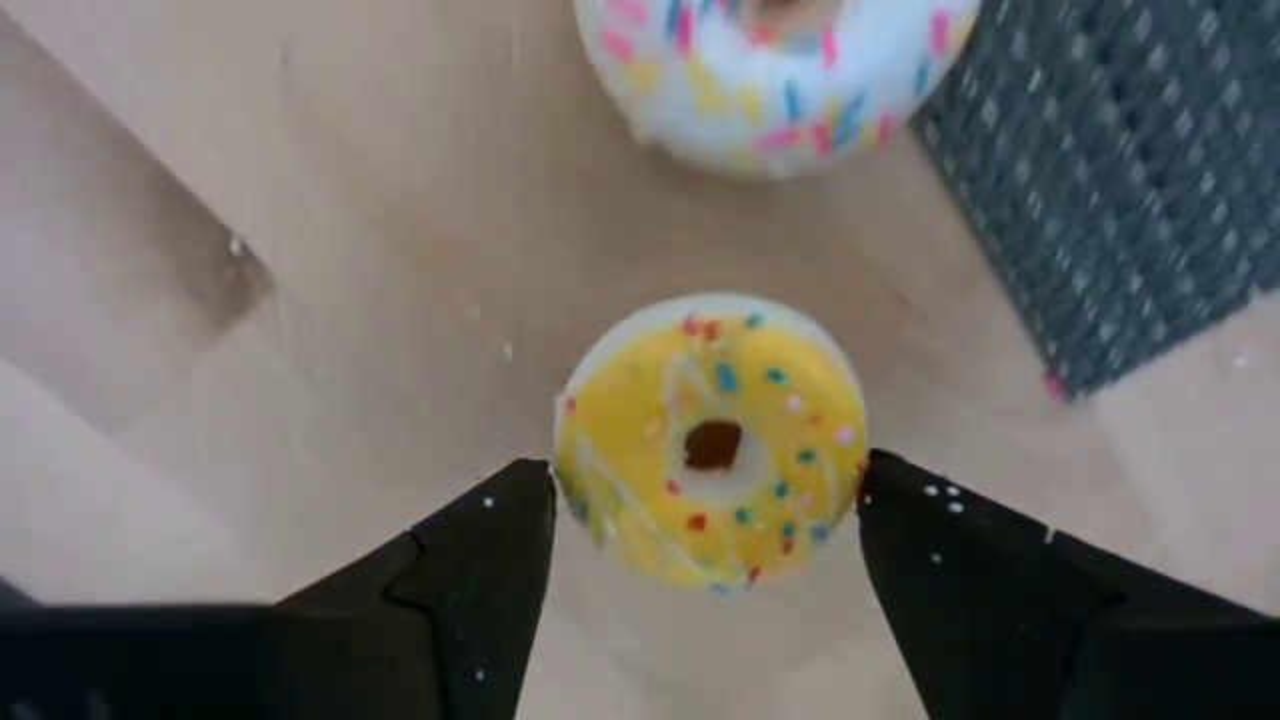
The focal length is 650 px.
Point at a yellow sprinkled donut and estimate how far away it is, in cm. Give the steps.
Position in the image: (713, 441)
Opposite edges: (555, 443), (867, 443)
Apparent size = 867 - 555 = 312 px
Physical size ~ 4.6 cm
Depth = focal length * physical size / apparent size = 650 * 4.6 / 312 = 9.6 cm
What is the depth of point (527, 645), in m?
0.088
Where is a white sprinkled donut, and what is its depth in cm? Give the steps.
Position in the image: (771, 73)
Opposite edges: (605, 90), (933, 90)
Apparent size = 933 - 605 = 328 px
Physical size ~ 4.1 cm
Depth = focal length * physical size / apparent size = 650 * 4.1 / 328 = 8.1 cm
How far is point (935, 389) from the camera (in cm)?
11.0
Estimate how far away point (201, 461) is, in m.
0.115
